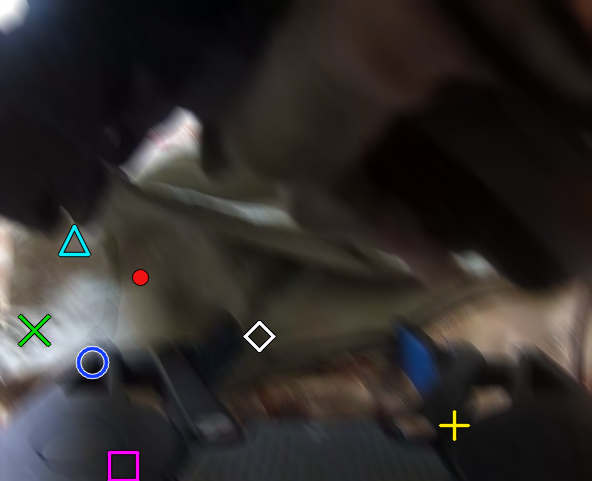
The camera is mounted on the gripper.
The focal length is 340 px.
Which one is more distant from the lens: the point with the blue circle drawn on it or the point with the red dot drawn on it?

Between the point with the red dot drawn on it and the point with the blue circle drawn on it, the one that lies farther from the camera is the point with the red dot drawn on it.

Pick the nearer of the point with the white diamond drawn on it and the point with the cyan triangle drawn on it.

Measured from the camera, the closer of the point with the white diamond drawn on it and the point with the cyan triangle drawn on it is the point with the white diamond drawn on it.

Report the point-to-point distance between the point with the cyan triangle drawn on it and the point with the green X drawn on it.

Going straight from the point with the cyan triangle drawn on it to the point with the green X drawn on it covers 8.1 centimeters.

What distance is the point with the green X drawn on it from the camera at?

From where the picture was taken, the point with the green X drawn on it is about 17.4 centimeters away.

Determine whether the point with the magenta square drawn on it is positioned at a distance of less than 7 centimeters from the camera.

yes

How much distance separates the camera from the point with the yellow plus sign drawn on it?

Measured from the camera, the point with the yellow plus sign drawn on it is 5.8 centimeters away.

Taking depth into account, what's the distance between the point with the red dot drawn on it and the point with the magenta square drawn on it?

From the point with the red dot drawn on it to the point with the magenta square drawn on it it is 16.0 centimeters.

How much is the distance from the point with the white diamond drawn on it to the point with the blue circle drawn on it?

The point with the white diamond drawn on it and the point with the blue circle drawn on it sit about 7.9 centimeters from each other.

